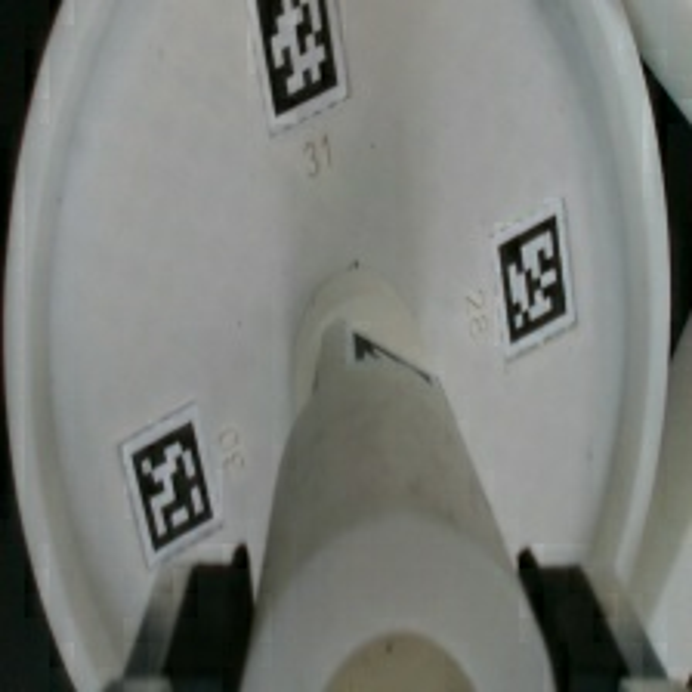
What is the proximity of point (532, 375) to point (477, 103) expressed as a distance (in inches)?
2.19

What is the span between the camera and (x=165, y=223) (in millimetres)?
147

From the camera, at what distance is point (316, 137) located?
149mm

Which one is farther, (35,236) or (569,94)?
(569,94)

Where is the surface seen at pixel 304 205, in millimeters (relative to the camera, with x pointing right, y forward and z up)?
(-14, 151, 24)

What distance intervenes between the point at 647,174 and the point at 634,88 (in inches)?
0.63

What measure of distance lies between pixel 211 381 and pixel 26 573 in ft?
0.24

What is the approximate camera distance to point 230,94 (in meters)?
0.14

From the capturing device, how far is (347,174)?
15.1 centimetres

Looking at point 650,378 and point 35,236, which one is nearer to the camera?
point 35,236

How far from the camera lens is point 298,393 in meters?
0.15

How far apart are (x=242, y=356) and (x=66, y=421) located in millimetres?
53

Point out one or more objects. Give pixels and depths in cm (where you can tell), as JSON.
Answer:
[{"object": "disc", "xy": [186, 279], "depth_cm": 15.0}, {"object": "post", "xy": [372, 464]}]

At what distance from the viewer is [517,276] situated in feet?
0.53

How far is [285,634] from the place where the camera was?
0.06 m

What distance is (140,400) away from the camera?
0.15m

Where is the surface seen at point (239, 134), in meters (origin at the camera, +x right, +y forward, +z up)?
(-0.033, 0.146, 0.035)
